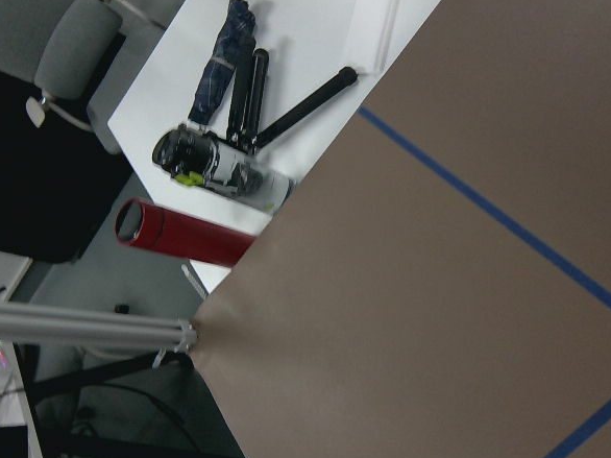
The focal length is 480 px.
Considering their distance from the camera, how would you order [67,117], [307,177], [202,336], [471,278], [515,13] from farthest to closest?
[67,117], [202,336], [307,177], [515,13], [471,278]

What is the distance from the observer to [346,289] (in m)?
0.544

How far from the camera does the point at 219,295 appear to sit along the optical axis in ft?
2.179

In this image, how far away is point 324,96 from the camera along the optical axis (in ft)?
2.371

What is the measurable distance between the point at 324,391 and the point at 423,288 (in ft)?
0.525

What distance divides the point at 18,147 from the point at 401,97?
199.0cm

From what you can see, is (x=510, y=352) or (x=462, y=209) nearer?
(x=510, y=352)

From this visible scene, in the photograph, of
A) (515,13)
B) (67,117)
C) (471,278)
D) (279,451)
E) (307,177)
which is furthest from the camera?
(67,117)

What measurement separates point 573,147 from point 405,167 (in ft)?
0.544

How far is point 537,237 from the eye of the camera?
43.4 cm

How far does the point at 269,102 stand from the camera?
33.16 inches

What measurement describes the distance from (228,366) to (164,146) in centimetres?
28.8

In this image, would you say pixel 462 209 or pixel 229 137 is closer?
pixel 462 209

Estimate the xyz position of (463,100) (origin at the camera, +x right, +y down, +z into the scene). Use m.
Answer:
(0.166, -0.135, 0.508)

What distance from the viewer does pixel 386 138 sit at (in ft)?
1.824

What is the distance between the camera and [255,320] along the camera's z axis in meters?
0.616

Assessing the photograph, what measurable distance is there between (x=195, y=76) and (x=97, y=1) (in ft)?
3.570

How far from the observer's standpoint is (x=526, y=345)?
1.379 ft

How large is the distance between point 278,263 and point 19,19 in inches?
66.52

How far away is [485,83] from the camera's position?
1.632ft

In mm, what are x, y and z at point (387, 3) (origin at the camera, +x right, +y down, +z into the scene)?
(123, -339, 730)

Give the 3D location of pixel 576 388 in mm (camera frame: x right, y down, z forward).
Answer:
(221, 130, 390)
